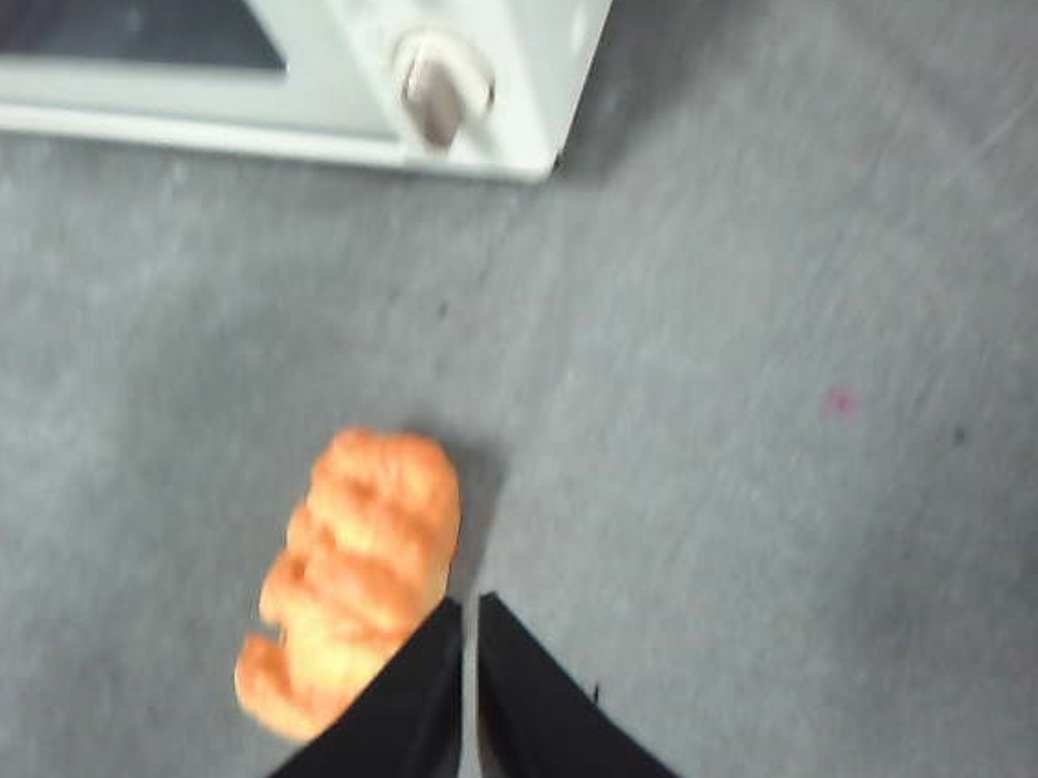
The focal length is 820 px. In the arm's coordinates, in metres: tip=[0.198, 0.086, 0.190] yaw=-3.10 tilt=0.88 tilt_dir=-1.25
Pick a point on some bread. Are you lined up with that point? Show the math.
Bread: at (351, 577)
Where the gripper would land if lowered straight down: (626, 742)
Gap right in the image: about -0.082 m
Gap up in the image: about 0.049 m
Image right, in the arm's axes = (cos(yaw), sin(yaw)) = (cos(-3.10), sin(-3.10)) = (-0.999, -0.042)
Image up, in the arm's axes = (-sin(yaw), cos(yaw)) = (0.042, -0.999)
Move = gap right * image right + gap up * image up = -0.082 * (-0.999, -0.042) + 0.049 * (0.042, -0.999) = (0.084, -0.046) m
New position = tip + move = (0.198, 0.086) + (0.084, -0.046) = (0.282, 0.040) m
Distance to move = sqrt(0.084^2 + (-0.046)^2) = 0.096 m
Lined up (within 0.02 m)? 0.096 >= 0.02, so no
